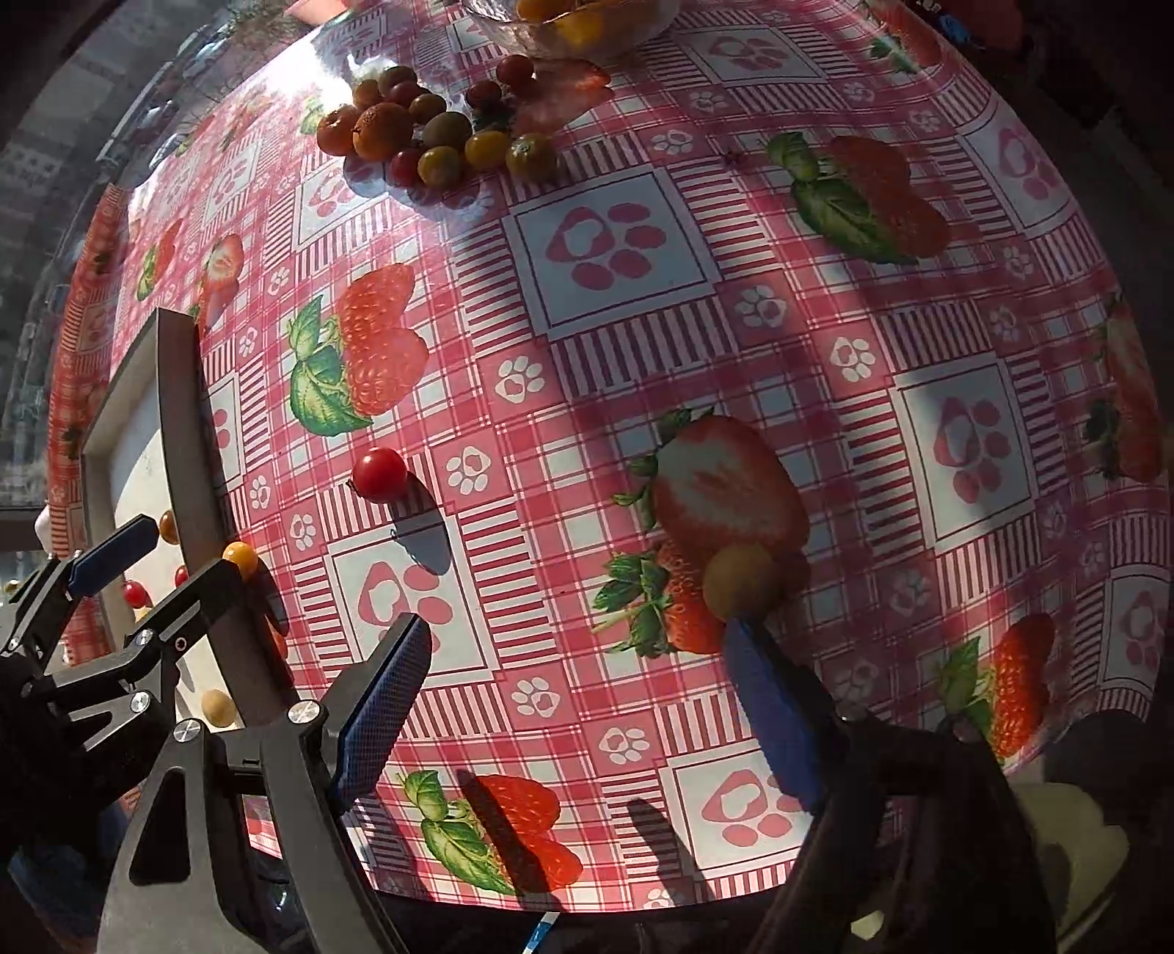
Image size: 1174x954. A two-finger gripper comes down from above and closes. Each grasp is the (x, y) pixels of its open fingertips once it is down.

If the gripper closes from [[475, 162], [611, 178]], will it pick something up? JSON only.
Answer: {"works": false, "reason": "blocked"}

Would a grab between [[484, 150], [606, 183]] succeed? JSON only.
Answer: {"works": false, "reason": "blocked"}

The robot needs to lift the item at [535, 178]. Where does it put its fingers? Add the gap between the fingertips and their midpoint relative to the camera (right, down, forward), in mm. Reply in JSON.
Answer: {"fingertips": [[492, 186], [583, 150]], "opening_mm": 44, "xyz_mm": [-17, -147, 159]}

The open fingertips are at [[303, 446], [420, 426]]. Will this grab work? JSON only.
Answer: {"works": false, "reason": "slips"}

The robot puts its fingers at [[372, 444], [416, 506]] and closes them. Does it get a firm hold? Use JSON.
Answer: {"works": true}

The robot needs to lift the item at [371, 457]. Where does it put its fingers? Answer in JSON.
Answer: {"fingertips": [[388, 530], [396, 423]]}

